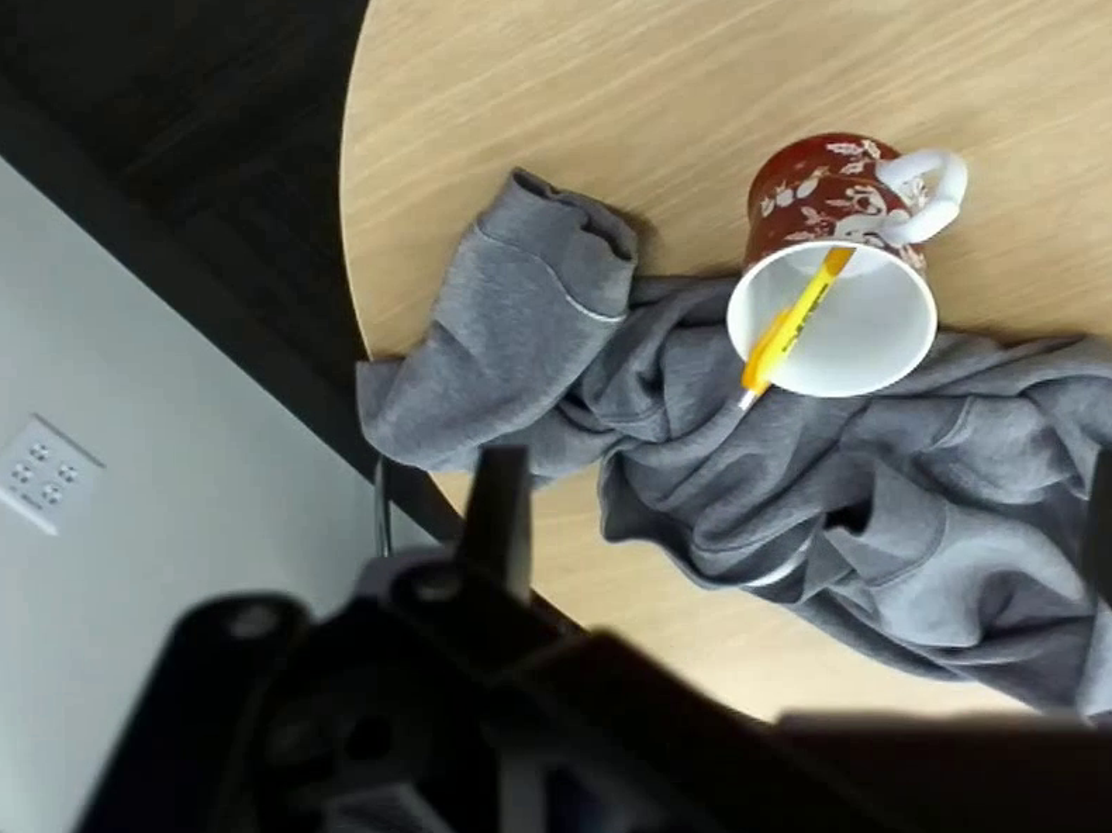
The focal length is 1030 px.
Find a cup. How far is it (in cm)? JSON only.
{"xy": [843, 194], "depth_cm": 46.2}
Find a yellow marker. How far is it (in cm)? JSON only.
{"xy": [780, 335], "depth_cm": 47.7}
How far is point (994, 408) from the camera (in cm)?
53.4
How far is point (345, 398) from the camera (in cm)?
187.7
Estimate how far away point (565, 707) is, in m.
0.089
